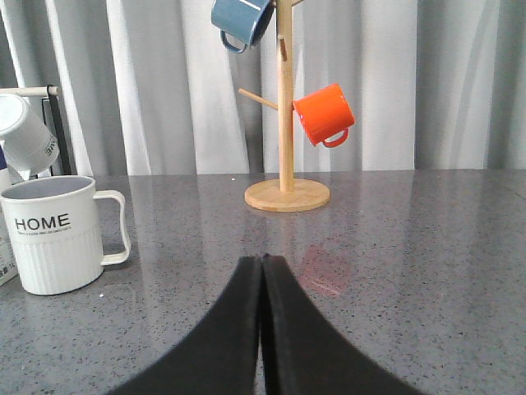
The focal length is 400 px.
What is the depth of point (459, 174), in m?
0.705
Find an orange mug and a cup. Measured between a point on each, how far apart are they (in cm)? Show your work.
Orange mug: at (325, 113), depth ≈ 55.2 cm
Cup: at (55, 234), depth ≈ 36.5 cm
Gap across the image ≈ 30.6 cm
Depth gap = 55.2 - 36.5 = 18.7 cm
Total distance = √(gap across the image² + depth gap²) = √(30.6² + 18.7²) = 35.9 cm
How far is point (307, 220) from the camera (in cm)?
53.3
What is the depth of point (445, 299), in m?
0.350
